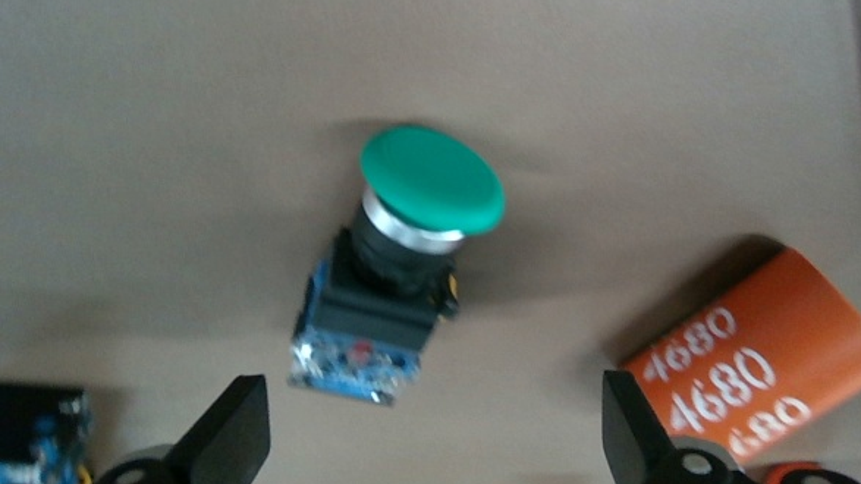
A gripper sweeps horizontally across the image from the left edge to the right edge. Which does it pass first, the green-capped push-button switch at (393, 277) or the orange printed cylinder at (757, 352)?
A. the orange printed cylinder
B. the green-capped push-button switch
B
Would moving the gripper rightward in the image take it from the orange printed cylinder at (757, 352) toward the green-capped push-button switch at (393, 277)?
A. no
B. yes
A
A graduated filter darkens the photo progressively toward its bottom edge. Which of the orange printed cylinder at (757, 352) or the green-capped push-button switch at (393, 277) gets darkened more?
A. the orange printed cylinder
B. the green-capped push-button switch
A
